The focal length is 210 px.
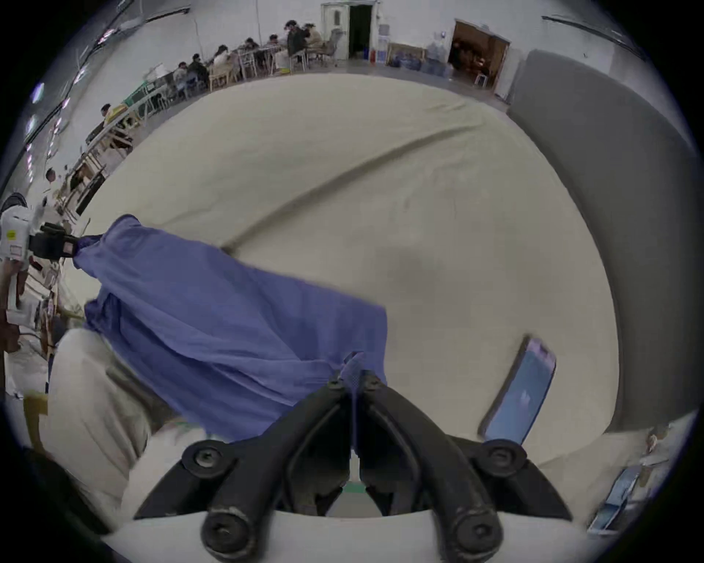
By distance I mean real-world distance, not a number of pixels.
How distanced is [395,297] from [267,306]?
151mm

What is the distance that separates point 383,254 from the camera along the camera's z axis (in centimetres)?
25.9

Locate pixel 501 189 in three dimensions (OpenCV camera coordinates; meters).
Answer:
(0.313, -0.193, 0.335)

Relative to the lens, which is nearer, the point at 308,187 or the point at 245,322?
the point at 245,322

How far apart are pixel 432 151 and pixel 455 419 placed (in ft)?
1.574

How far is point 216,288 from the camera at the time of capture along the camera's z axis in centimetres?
22.1

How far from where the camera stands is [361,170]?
0.332 m

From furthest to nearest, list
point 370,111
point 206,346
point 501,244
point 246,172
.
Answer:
point 370,111 → point 246,172 → point 501,244 → point 206,346

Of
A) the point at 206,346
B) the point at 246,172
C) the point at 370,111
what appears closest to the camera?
the point at 206,346

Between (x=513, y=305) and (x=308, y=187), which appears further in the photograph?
(x=308, y=187)

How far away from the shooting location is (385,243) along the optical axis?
0.871 ft

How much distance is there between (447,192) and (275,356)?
0.359 metres

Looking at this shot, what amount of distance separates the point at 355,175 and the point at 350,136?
6.05 inches

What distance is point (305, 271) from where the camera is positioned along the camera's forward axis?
248 mm

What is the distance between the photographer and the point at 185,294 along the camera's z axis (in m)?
0.214

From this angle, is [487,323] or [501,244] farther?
[501,244]

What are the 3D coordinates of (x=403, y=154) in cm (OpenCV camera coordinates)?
(10.4, -25.6, 36.1)

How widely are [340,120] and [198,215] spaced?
40.7 centimetres

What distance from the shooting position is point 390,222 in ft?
0.922

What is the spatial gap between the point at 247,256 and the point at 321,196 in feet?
0.468

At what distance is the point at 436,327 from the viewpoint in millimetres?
219

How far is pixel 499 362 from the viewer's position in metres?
0.199

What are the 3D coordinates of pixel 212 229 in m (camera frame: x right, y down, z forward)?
(-0.219, -0.082, 0.276)
